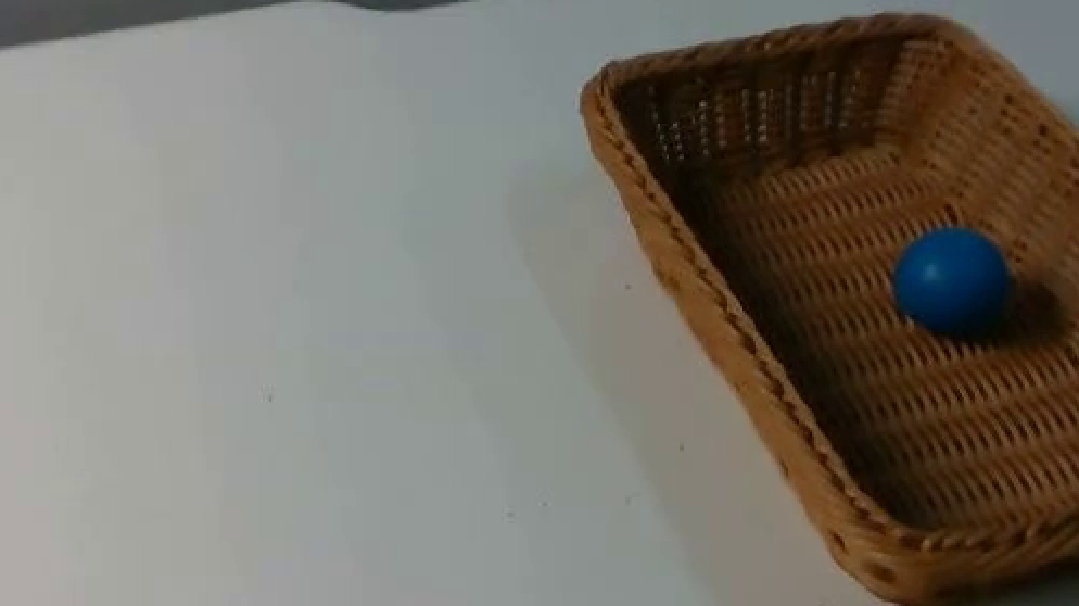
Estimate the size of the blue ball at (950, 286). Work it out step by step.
True span ≈ 4.4 cm
Edge pixels: (950, 229), (950, 335)
Span in pixels = 335 - 229 = 106 px
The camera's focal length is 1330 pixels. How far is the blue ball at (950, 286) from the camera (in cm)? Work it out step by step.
Distance = focal length × true span / span in pixels = 1330 × 4.4 / 106 = 55.2 cm
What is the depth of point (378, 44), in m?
0.737
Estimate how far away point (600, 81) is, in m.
0.596
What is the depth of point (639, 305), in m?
0.592
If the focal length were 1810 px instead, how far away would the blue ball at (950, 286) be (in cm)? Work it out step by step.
Distance = focal length × true span / span in pixels = 1810 × 4.4 / 106 = 75.1 cm
